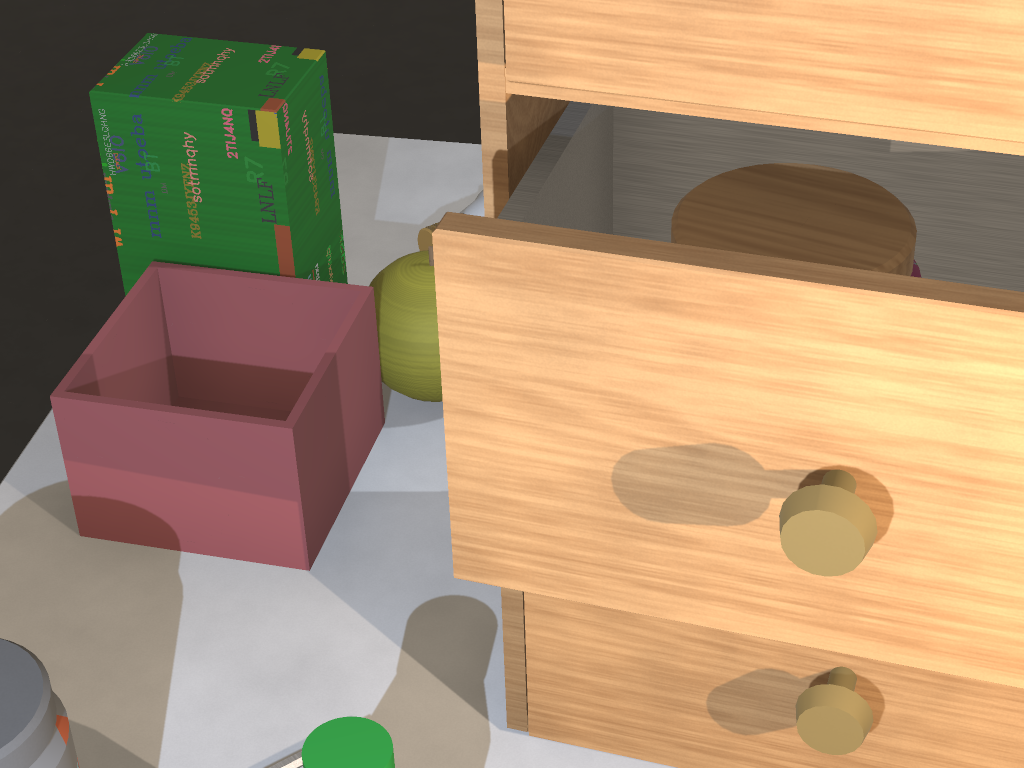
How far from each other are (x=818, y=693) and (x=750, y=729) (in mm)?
60

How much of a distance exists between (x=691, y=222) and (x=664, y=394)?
6.8 centimetres

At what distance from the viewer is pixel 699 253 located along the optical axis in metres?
0.52

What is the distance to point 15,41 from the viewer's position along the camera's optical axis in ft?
11.43

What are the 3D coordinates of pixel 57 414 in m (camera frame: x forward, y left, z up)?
(0.841, 0.204, -0.014)

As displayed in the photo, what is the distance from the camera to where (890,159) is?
2.171 feet

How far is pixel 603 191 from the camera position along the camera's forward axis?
0.69 m

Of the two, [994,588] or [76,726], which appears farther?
[76,726]

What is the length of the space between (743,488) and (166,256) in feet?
1.49

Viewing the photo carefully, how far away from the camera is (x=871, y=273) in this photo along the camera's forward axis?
1.683ft

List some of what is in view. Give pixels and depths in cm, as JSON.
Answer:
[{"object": "bin", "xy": [219, 456], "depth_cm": 83.1}]

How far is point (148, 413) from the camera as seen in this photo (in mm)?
827

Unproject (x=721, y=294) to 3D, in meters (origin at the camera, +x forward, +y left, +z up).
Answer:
(0.520, -0.058, 0.025)

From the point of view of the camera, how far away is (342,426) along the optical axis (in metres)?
0.88

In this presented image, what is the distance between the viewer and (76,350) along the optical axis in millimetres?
2652

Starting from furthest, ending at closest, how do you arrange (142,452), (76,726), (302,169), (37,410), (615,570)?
(37,410), (302,169), (142,452), (76,726), (615,570)

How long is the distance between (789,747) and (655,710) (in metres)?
0.05

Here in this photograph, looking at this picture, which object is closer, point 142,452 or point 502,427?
point 502,427
